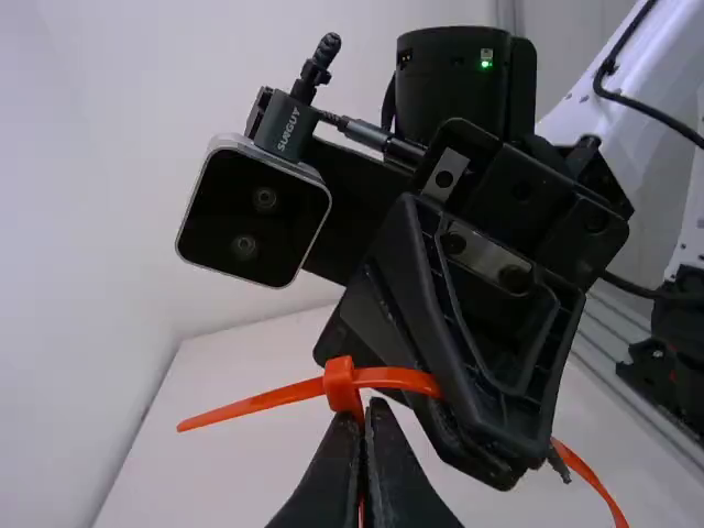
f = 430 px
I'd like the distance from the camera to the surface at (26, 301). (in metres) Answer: roughly 0.536 m
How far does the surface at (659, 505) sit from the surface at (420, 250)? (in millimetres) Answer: roughly 468 mm
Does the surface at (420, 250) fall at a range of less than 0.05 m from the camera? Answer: no
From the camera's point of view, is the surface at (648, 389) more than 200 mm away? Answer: yes
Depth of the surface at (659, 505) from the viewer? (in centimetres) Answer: roughly 41.1 cm
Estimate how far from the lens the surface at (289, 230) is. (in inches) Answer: roughly 5.7 in
